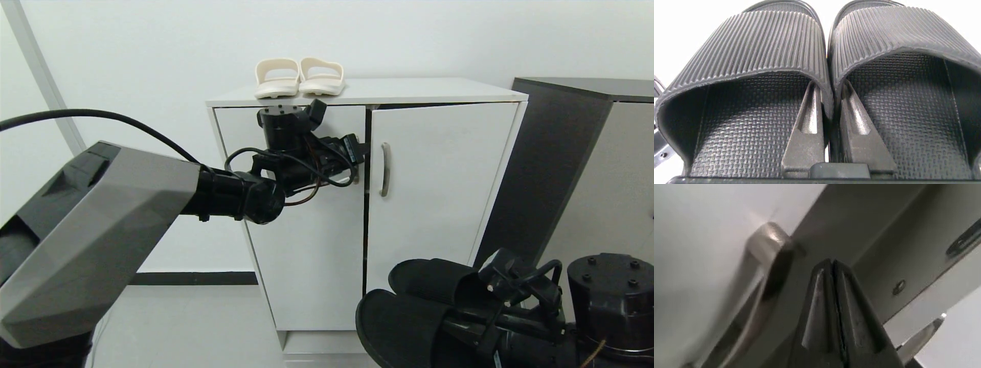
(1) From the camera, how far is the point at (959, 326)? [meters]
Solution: 1.27 metres
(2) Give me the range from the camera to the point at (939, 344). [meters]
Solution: 1.33 metres
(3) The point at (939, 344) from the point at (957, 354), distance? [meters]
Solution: 0.09 metres
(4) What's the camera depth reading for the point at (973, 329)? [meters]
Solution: 1.24 metres
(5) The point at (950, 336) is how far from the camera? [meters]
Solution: 1.30 metres
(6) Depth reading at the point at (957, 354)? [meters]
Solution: 1.31 metres
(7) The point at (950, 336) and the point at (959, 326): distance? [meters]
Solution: 0.06 metres
